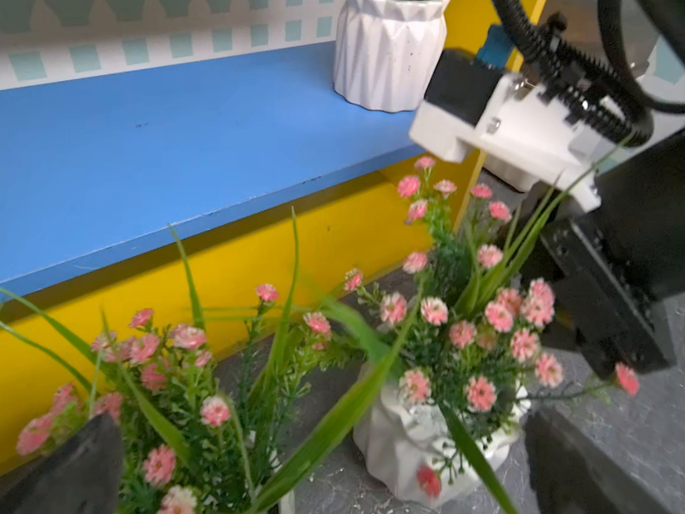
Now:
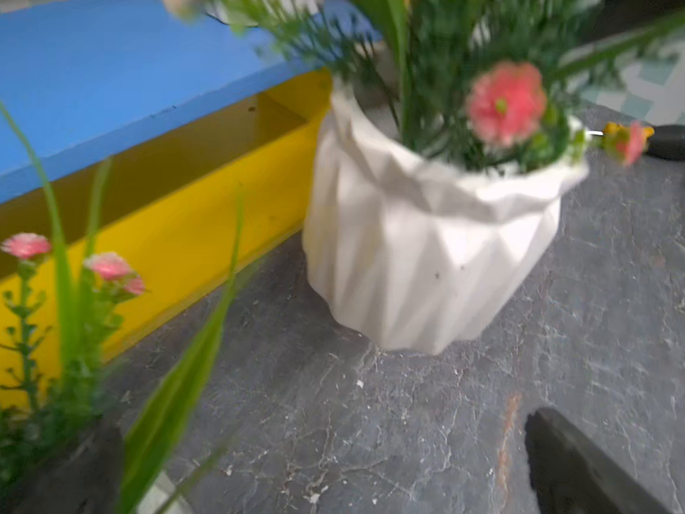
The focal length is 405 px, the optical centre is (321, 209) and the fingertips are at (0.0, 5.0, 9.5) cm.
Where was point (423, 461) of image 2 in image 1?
[475, 508]
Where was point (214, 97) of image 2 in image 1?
[349, 172]
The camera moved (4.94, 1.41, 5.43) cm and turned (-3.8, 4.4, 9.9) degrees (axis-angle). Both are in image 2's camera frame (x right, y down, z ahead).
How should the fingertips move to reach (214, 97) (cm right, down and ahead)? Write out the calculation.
In image 1: (349, 172)
Lens distortion: small
With the camera's turn undone = (349, 172) rotated by (3.8, -4.4, -9.9) degrees = (309, 143)
Disparity in x = 309 - 214 = 95 px
Pixels from centre = 309 - 321 = -12 px
Depth = (focal length * move right - pixels from centre * move ahead) / disparity = (405 * 4.94 - (-12) * 5.43) / 95 = (2000.7 - (-65.16)) / 95 = 2065.86 / 95 = 21.7 cm
Right of the camera ~ -5.8 cm
Down from the camera ~ -5.6 cm
Offset = (right, down, depth) - fingertips = (-5.8, -5.6, 21.7) - (0.0, 5.0, 9.5) = (-5.8, -10.6, 12.2) cm
Between the fingers? no
